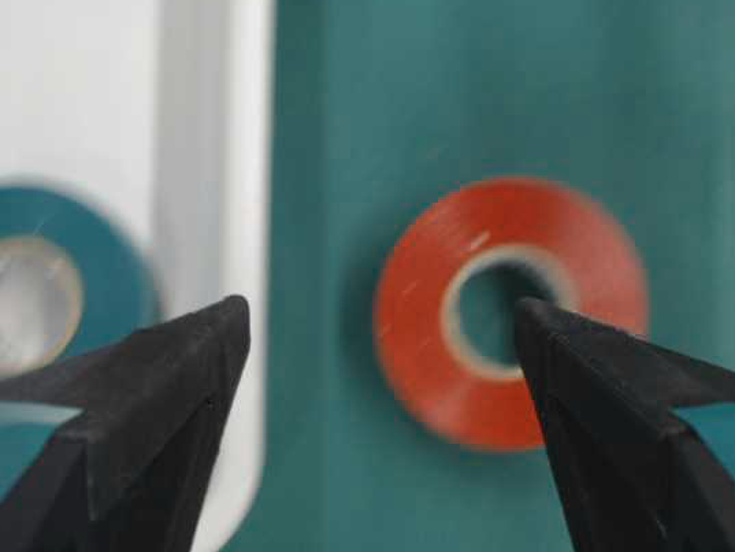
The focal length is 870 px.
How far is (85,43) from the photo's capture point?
276 millimetres

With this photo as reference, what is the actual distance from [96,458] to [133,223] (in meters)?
0.18

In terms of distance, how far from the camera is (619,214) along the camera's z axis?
26.7 cm

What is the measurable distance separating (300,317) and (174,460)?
130 millimetres

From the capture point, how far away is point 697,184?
0.27 meters

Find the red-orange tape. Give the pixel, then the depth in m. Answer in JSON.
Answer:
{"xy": [414, 330], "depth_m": 0.246}

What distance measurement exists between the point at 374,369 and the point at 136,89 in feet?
0.38

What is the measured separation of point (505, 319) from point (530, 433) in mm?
38

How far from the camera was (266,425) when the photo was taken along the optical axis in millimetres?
261

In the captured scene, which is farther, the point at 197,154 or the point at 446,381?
the point at 197,154

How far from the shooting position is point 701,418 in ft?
0.31

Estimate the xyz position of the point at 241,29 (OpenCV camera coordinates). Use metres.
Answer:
(-0.033, -0.065, 0.228)

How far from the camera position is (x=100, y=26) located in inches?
10.88

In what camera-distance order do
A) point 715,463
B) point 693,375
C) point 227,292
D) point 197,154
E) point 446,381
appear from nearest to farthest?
point 715,463
point 693,375
point 227,292
point 446,381
point 197,154

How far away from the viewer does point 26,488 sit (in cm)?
8.7

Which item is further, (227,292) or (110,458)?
(227,292)

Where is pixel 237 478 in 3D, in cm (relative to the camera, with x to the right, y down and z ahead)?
(-3.3, 5.1, 22.0)

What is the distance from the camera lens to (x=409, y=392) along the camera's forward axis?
243 mm
